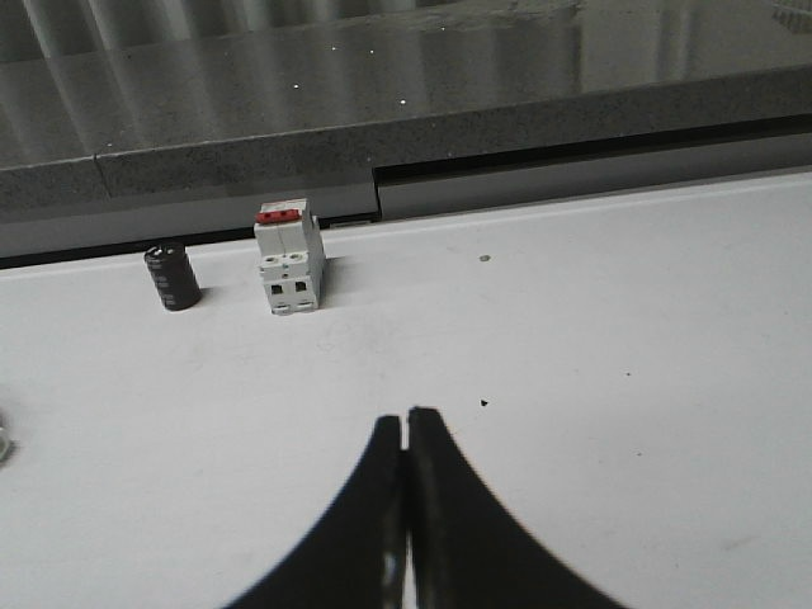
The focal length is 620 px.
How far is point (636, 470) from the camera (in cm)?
30.6
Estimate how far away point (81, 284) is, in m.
0.549
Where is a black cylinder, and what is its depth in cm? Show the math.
Pixel: (168, 260)
Edge pixels: (161, 243), (184, 309)
Size in pixels = sqrt((184 - 161)^2 + (309 - 243)^2) = 70 px
Physical size: about 5.3 cm
Depth = focal length * physical size / size in pixels = 620 * 5.3 / 70 = 46.9 cm
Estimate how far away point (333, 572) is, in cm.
6.7
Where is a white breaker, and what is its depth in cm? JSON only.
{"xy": [286, 229], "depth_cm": 44.7}
